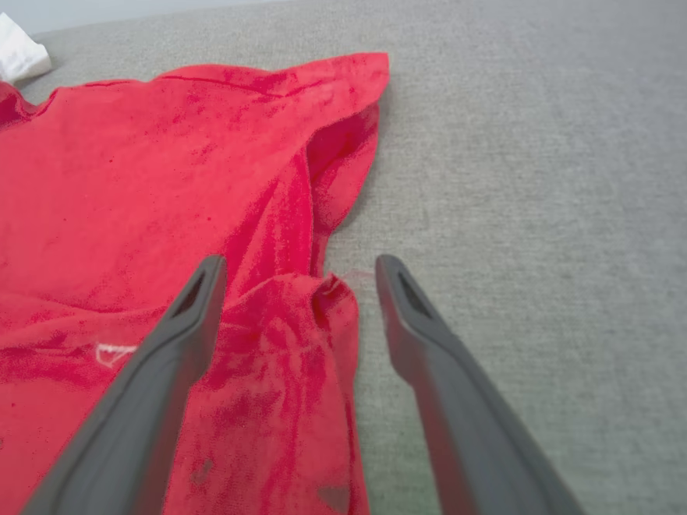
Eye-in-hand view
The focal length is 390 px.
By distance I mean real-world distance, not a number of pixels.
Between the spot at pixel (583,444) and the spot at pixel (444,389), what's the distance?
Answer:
About 2.9 in.
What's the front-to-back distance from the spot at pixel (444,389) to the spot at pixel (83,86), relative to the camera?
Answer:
Approximately 5.1 in.
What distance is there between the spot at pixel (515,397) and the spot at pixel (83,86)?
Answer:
That's roughly 10.2 in.
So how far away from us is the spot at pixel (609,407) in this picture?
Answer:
Depth: 4.7 in.
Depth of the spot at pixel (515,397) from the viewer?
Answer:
Estimated at 4.8 in.
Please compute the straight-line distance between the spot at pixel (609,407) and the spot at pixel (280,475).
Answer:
About 3.9 in apart.
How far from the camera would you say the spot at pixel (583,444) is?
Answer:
I'd estimate 4.6 in.
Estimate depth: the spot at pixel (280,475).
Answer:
Around 4.2 in.
